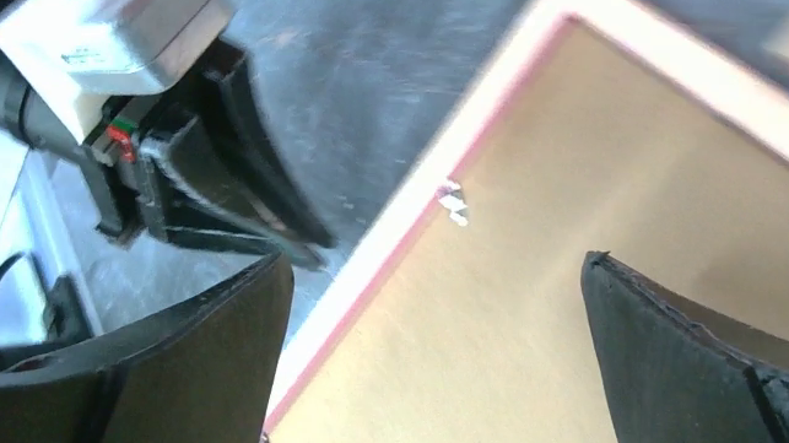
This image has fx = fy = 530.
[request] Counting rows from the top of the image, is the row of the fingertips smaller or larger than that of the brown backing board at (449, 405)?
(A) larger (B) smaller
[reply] (B) smaller
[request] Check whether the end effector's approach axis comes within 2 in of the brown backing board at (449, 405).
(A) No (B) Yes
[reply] (A) No
